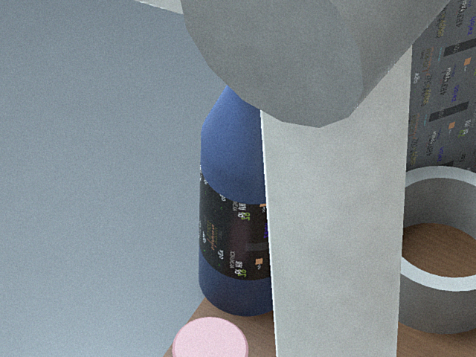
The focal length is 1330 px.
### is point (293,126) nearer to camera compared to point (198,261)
yep

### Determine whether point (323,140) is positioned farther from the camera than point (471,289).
nope

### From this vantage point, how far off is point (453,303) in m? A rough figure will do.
0.79

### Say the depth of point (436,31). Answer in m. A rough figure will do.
0.75

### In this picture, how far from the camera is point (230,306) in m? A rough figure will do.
0.82

